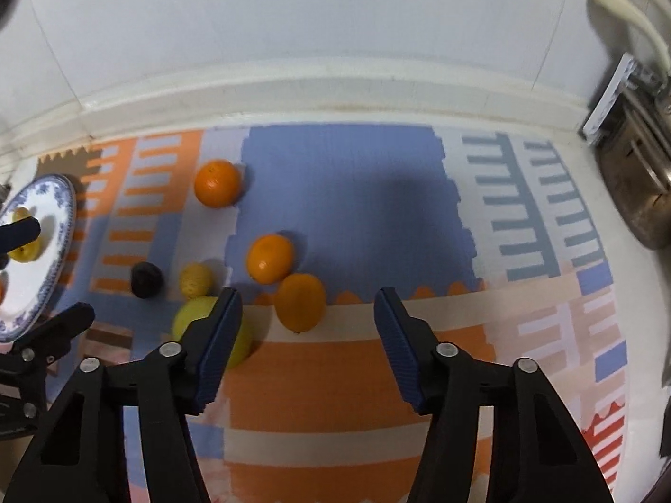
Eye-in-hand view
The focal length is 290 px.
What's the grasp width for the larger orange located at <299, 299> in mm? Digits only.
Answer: 32
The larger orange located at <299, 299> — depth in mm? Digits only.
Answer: 167
